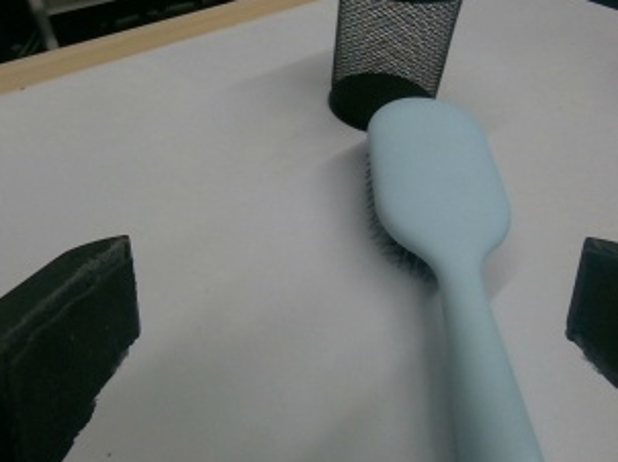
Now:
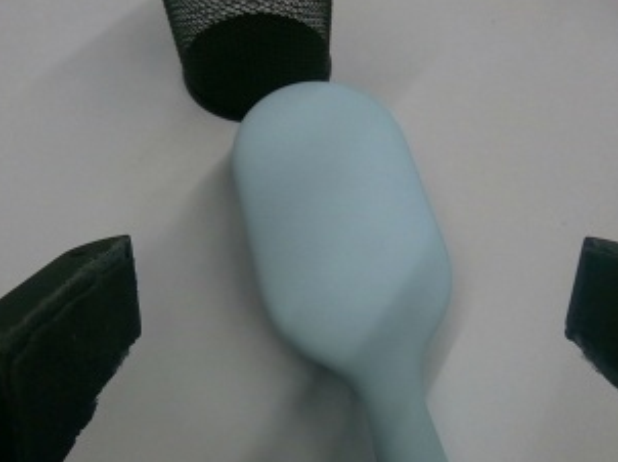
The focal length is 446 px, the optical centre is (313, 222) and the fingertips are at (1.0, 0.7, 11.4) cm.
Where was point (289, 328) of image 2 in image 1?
[392, 219]
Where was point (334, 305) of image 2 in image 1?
[426, 211]
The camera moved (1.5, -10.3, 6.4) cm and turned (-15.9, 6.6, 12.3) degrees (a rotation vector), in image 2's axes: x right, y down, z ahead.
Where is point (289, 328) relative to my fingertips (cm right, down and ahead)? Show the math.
Match in image 1: (392, 219)
Lens distortion: small
With the camera's turn undone = (392, 219) rotated by (15.9, -6.6, -12.3) degrees = (326, 81)
Parallax in y = 81 - 328 = -247 px
Pixels from centre = 81 - 222 = -141 px
Depth = (focal length * move down - pixels from centre * move ahead) / parallax = (446 * (-10.3) - (-141) * 6.4) / (-247) = (-4593.8 - (-902.4)) / (-247) = -3691.4 / (-247) = 14.9 cm
Right of the camera = (x - centre x) * depth / focal length = (289 - 313) * 14.9 / 446 = -0.8 cm
Down from the camera = (y - centre y) * depth / focal length = (328 - 222) * 14.9 / 446 = 3.5 cm
From the fingertips = (right, down, depth) - fingertips = (-0.8, 3.5, 14.9) - (1.0, 0.7, 11.4) = (-1.8, 2.8, 3.5) cm
Would closing now pinch that exact spot? no
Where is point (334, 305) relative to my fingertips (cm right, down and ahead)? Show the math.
Match in image 1: (426, 211)
Lens distortion: small
With the camera's turn undone = (426, 211) rotated by (15.9, -6.6, -12.3) degrees = (359, 66)
Parallax in y = 66 - 305 = -239 px
Pixels from centre = 66 - 222 = -156 px
Depth = (focal length * move down - pixels from centre * move ahead) / parallax = (446 * (-10.3) - (-156) * 6.4) / (-239) = (-4593.8 - (-998.4)) / (-239) = -3595.4 / (-239) = 15.0 cm
Right of the camera = (x - centre x) * depth / focal length = (334 - 313) * 15.0 / 446 = 0.7 cm
Down from the camera = (y - centre y) * depth / focal length = (305 - 222) * 15.0 / 446 = 2.8 cm
From the fingertips = (right, down, depth) - fingertips = (0.7, 2.8, 15.0) - (1.0, 0.7, 11.4) = (-0.3, 2.1, 3.6) cm
Would closing now pinch that exact spot? no
